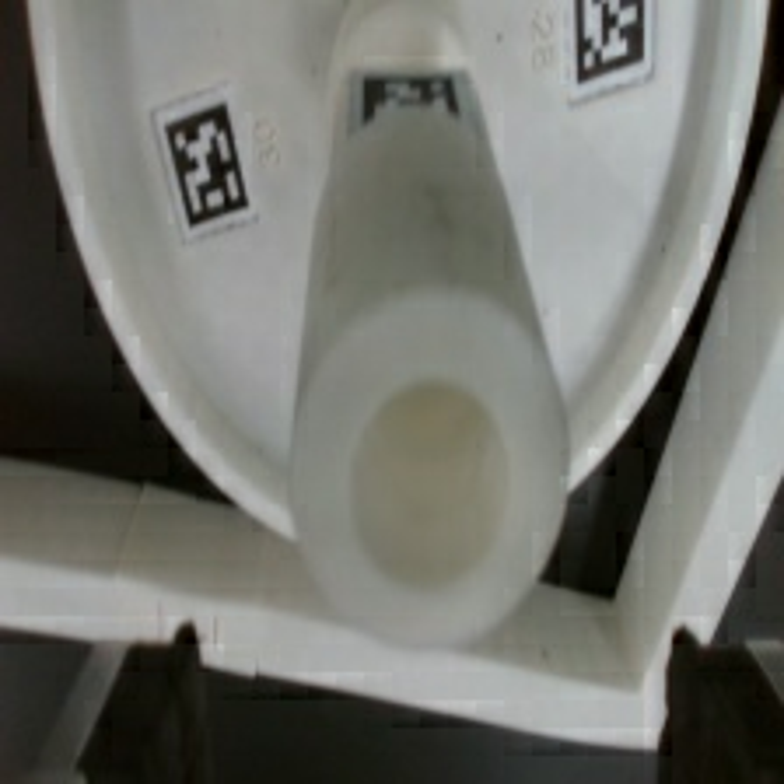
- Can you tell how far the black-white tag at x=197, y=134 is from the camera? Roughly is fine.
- Its depth is about 17 centimeters.
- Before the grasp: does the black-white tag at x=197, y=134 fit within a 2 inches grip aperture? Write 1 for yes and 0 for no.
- 1
